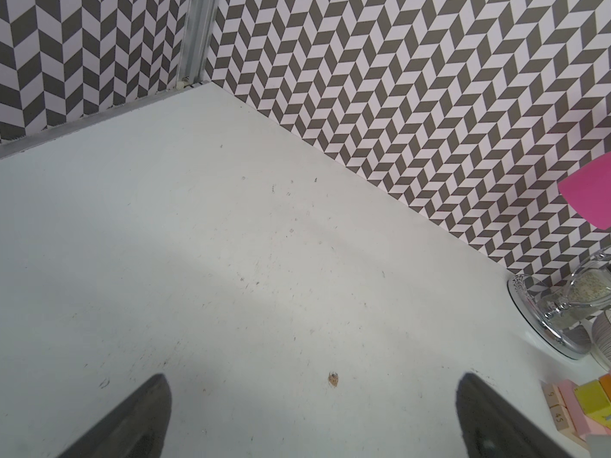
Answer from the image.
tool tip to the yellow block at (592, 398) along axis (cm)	14.9
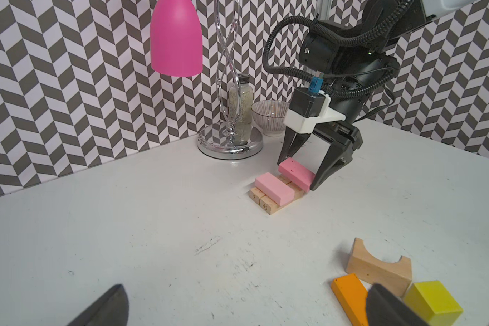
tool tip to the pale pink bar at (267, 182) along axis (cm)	25.9
